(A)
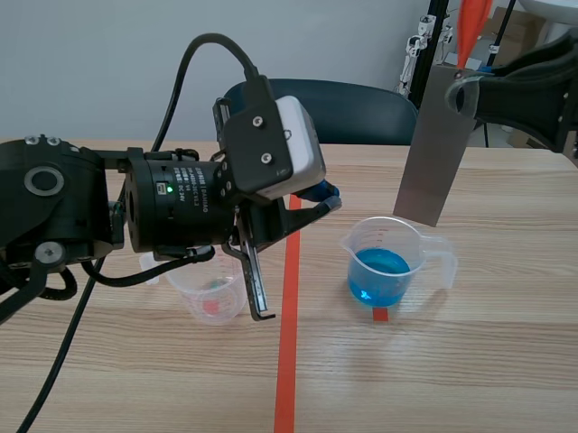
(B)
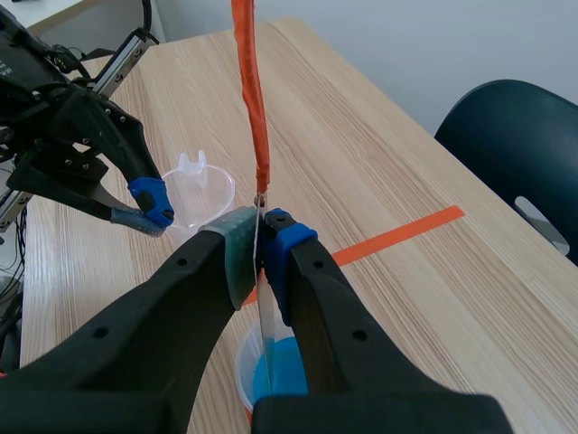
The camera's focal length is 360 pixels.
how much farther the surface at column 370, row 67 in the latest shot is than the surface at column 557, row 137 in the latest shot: 541 millimeters.
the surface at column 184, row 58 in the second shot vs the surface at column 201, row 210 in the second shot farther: The surface at column 184, row 58 in the second shot.
